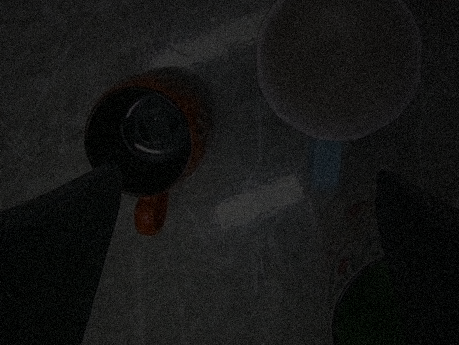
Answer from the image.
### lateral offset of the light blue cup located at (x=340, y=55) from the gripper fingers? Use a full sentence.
The TCP must translate sideways to align with the light blue cup located at (x=340, y=55), by 0.059 m to the right.

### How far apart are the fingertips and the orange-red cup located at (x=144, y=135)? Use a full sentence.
The separation between the fingertips and the orange-red cup located at (x=144, y=135) measures 0.201 m.

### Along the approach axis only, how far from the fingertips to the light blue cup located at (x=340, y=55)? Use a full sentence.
Along the gripper's pointing direction, the light blue cup located at (x=340, y=55) lies ahead of the fingertips by 0.167 m.

